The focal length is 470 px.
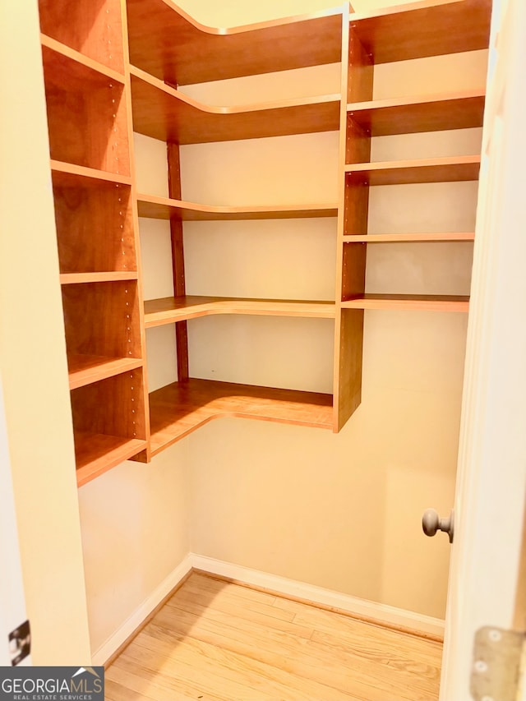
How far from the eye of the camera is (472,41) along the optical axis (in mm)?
1659

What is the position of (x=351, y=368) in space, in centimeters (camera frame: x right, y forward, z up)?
(36, 191, -7)

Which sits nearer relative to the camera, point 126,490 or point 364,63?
point 364,63

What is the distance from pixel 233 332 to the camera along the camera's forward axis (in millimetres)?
2312

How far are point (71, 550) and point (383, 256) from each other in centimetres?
156

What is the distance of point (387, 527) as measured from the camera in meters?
2.16

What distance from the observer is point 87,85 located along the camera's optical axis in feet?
4.47

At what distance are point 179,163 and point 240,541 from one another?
1.95 m

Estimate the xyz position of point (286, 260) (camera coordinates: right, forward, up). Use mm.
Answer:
(107, 2148, 409)

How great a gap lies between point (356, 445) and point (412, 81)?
1528 mm

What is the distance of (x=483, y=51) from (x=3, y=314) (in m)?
1.87

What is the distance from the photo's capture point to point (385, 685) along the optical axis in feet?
6.25

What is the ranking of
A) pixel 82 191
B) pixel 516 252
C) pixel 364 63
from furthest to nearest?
pixel 364 63, pixel 82 191, pixel 516 252

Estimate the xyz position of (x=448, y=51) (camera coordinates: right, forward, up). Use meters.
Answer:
(0.69, 1.75, 1.11)

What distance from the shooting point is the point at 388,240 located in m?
1.60

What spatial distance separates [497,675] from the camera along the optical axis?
0.51m

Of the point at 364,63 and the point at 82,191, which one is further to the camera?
the point at 364,63

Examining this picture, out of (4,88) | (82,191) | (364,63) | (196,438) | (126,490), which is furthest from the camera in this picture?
(196,438)

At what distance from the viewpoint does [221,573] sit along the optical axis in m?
2.55

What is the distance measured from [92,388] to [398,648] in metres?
1.74

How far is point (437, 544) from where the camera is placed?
2090mm

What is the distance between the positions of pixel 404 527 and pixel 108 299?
1.62m

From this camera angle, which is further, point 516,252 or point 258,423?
point 258,423
